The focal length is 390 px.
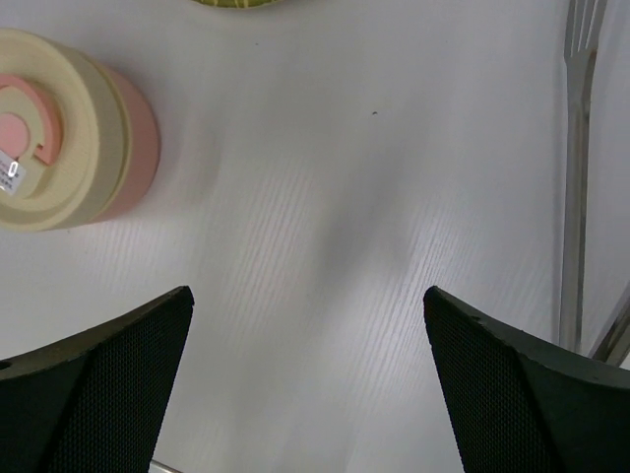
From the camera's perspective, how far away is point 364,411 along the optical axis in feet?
0.935

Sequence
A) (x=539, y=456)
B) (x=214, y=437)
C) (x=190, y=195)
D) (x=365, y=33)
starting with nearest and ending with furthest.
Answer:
1. (x=539, y=456)
2. (x=365, y=33)
3. (x=190, y=195)
4. (x=214, y=437)

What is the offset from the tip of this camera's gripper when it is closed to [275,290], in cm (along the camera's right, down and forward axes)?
(-2.5, 1.7, 13.3)

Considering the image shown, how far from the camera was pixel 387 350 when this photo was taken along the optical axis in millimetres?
277

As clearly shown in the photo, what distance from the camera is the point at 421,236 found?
263 mm

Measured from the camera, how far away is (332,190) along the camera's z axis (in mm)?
268

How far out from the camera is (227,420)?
30.1 centimetres

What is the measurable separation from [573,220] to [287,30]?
0.745 feet

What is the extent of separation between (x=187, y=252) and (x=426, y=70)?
0.210m

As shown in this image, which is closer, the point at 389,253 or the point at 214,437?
the point at 389,253

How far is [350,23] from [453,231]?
15.4 cm

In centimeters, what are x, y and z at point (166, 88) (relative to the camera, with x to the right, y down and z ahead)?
(-10.6, -10.9, 27.5)

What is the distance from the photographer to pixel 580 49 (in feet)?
0.776

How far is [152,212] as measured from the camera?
11.34 inches

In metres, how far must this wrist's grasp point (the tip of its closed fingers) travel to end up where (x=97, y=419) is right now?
0.080

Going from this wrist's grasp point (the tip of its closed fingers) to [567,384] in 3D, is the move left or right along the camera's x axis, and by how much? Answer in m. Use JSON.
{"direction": "right", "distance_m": 0.048}

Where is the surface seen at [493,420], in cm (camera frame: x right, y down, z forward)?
(4.4, 4.4, 9.3)

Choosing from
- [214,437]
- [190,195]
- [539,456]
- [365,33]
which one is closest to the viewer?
[539,456]

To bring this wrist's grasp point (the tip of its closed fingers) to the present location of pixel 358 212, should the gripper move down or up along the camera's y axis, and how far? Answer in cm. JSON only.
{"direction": "up", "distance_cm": 3.9}

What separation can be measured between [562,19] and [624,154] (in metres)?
0.093

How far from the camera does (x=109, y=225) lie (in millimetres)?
294

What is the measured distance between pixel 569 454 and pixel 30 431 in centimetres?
9.3

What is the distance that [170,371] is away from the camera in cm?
12.8

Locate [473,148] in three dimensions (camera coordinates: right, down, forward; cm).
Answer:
(10.4, -6.0, 25.2)

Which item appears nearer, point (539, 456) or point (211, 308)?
point (539, 456)

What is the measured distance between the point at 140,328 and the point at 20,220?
0.608ft

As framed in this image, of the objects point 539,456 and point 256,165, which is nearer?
point 539,456
